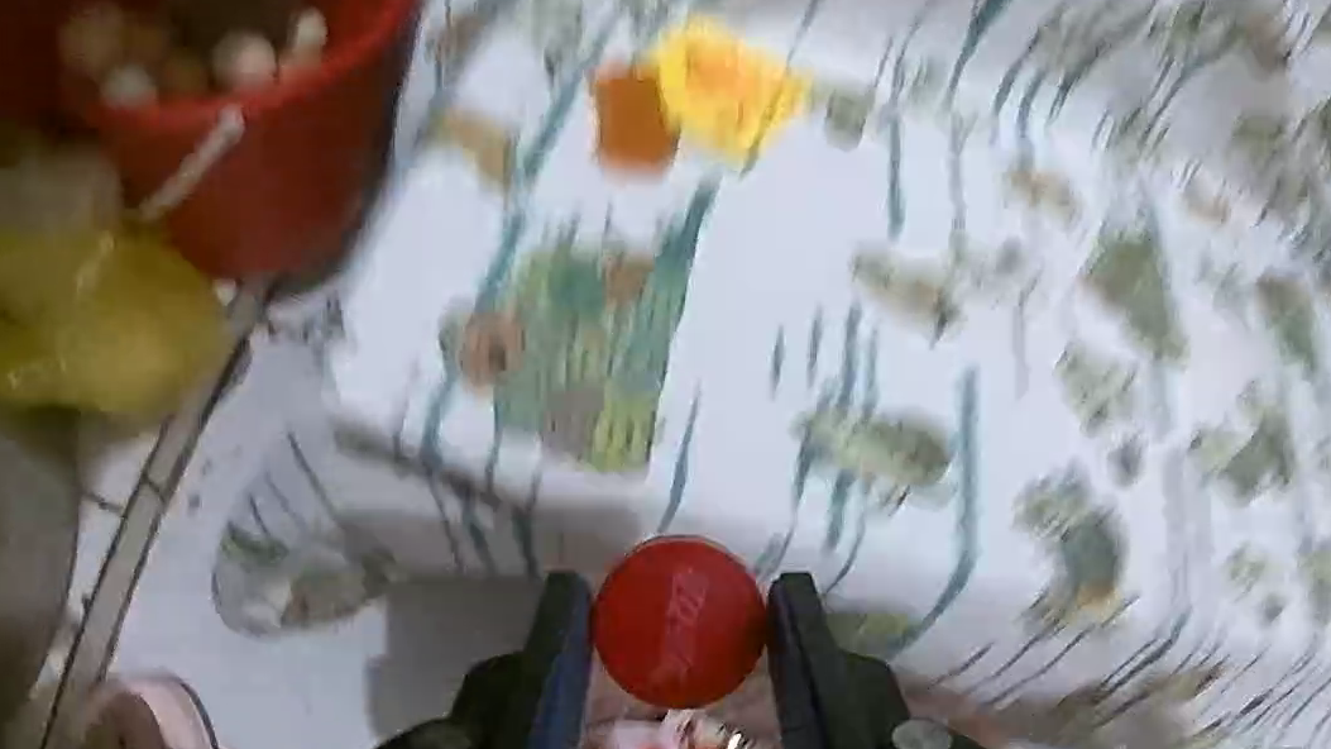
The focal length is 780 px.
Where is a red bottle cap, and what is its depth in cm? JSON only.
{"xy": [680, 639], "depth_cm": 12.1}
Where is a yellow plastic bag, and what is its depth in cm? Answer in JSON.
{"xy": [67, 327], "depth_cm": 29.6}
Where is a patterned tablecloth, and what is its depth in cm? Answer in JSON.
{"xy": [1002, 251], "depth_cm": 29.2}
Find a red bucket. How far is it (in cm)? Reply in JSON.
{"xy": [273, 99], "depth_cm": 33.5}
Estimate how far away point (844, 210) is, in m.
0.274
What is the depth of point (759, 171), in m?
0.270
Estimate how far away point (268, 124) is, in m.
0.349
